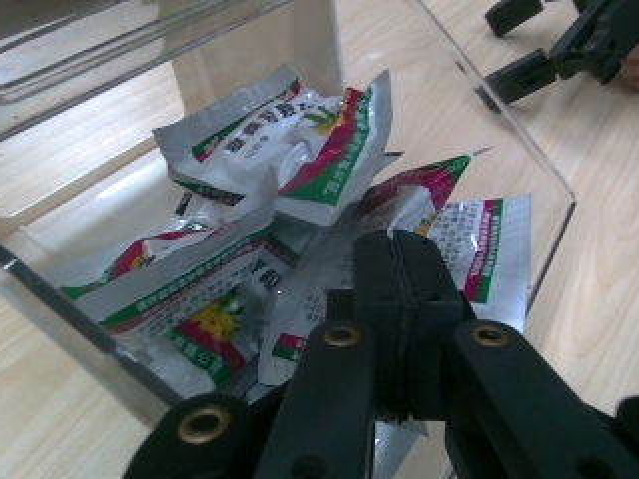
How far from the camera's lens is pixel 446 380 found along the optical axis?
0.249ft

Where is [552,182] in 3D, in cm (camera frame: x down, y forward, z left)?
(-3.4, 24.9, -13.9)

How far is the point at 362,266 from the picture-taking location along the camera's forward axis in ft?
0.303

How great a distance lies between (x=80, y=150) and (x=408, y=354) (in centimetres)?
24.5

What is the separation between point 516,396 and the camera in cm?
5.6

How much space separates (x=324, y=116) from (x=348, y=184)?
0.042 metres

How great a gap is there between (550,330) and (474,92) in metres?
0.202

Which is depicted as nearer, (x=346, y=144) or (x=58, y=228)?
(x=346, y=144)

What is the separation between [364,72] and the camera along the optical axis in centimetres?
33.7

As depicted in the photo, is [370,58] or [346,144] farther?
[370,58]

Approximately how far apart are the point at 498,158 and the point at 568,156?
0.043 metres

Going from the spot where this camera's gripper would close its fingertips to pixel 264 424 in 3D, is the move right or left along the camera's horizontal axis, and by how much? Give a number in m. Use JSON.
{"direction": "left", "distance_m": 0.026}

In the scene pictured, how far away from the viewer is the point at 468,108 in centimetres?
31.1

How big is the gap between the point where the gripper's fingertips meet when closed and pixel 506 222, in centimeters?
5.1

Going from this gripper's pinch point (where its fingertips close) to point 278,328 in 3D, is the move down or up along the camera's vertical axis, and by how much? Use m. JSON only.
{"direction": "down", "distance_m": 0.020}

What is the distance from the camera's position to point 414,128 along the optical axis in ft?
0.987

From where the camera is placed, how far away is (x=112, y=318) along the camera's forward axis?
0.124 metres

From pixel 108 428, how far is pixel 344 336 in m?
0.136

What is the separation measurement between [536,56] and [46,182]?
0.296 meters

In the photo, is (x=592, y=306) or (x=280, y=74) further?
(x=592, y=306)

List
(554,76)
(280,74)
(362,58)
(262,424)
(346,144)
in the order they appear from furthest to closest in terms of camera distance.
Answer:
(362,58)
(554,76)
(280,74)
(346,144)
(262,424)

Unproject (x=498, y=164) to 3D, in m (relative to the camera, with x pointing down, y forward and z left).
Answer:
(-0.048, 0.270, -0.115)

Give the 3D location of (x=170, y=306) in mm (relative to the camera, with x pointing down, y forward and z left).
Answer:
(20, 133, 44)

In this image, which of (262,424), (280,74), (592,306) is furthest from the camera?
(592,306)

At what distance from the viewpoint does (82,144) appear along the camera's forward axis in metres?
0.261

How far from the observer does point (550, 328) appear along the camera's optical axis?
0.629 ft

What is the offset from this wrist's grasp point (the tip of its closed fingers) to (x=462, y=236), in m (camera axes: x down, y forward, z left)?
(-0.008, 0.017, -0.026)
